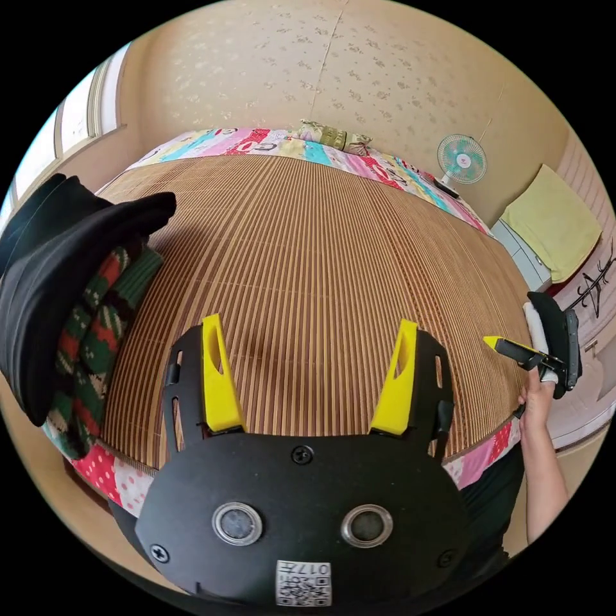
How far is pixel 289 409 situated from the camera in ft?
0.61

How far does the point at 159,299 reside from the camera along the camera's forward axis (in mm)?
215

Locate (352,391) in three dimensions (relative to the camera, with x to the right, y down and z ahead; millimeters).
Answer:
(52, 96, 210)

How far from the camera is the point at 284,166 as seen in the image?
52.2cm

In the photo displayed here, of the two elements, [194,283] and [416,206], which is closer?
[194,283]

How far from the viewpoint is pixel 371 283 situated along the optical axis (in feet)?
1.01

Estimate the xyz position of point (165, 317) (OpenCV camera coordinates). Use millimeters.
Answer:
(-205, 4, 205)

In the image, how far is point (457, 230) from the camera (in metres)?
0.60

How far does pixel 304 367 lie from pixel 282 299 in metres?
0.10

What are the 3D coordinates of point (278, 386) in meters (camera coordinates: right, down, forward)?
(-0.038, 0.083, 0.197)

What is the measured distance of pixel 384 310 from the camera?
0.928 feet

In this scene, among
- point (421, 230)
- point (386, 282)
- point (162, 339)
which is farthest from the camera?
point (421, 230)

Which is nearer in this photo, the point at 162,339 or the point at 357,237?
the point at 162,339

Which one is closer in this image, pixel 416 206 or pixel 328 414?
pixel 328 414

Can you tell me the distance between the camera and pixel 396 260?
363 mm

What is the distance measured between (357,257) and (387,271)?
0.223 feet

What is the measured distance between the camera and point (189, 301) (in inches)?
8.76

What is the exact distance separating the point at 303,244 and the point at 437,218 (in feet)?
2.20

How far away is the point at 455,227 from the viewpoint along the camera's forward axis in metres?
0.60

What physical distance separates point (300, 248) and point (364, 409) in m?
0.28

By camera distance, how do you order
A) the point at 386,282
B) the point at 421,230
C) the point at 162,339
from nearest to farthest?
1. the point at 162,339
2. the point at 386,282
3. the point at 421,230

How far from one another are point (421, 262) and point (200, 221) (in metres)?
0.52

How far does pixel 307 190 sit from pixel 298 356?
0.46 m
